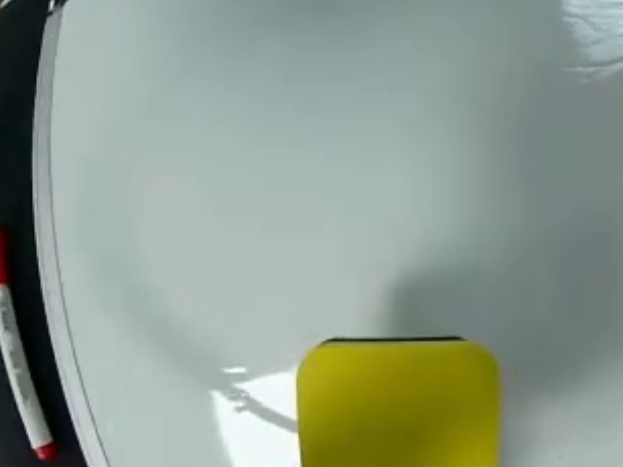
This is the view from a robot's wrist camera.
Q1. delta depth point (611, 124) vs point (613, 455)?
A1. 0.02 m

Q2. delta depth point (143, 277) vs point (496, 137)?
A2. 0.03 m

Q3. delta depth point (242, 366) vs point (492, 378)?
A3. 0.10 m

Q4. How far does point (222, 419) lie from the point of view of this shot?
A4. 0.18 m

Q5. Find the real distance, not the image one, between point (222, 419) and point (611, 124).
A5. 0.23 m

